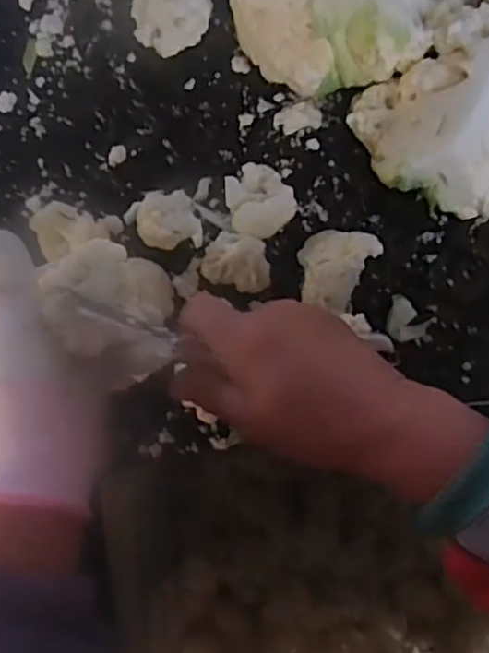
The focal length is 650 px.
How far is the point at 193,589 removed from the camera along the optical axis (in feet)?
2.233

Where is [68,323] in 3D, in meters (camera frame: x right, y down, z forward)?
(-0.089, -0.002, 0.320)

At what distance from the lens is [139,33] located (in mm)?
444

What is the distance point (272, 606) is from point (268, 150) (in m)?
0.484

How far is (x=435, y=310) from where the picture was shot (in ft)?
1.435

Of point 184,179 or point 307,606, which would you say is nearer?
point 184,179

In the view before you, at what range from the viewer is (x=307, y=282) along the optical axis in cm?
41.1

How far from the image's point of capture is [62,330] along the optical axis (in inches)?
12.52

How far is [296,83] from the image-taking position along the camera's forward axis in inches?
16.45

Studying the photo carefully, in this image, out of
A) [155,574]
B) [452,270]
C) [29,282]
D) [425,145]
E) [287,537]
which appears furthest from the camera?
[287,537]

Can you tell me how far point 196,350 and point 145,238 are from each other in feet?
0.429

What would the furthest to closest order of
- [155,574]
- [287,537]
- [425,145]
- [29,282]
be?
1. [287,537]
2. [155,574]
3. [425,145]
4. [29,282]

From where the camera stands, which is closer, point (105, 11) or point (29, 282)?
point (29, 282)

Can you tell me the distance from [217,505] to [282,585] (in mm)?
107

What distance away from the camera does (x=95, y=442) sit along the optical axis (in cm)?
33.2

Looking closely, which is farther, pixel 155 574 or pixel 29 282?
pixel 155 574

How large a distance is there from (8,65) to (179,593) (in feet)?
1.693

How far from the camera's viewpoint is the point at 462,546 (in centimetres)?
27.3

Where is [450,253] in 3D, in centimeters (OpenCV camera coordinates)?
(13.2, -4.7, 44.1)

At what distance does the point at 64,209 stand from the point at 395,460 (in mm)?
266

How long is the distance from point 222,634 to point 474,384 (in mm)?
425

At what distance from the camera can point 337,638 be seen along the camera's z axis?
2.275 ft

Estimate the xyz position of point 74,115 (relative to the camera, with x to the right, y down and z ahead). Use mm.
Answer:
(-121, -148, 455)
